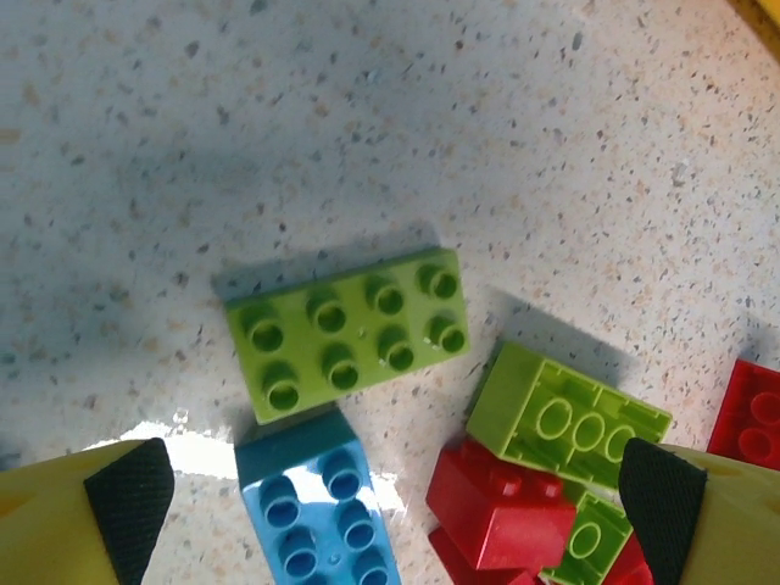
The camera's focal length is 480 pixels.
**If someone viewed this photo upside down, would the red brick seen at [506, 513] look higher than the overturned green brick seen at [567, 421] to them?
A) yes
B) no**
A

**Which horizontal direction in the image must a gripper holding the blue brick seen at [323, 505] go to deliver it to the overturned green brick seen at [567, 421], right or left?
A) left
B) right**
B

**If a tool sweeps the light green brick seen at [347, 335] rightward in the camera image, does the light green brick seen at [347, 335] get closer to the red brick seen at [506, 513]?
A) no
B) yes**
B

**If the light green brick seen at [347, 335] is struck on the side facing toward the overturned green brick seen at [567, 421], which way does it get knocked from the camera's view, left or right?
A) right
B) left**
B

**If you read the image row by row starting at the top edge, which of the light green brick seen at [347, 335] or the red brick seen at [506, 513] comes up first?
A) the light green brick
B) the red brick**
A

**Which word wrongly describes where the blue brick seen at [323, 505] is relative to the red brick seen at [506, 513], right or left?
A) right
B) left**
A

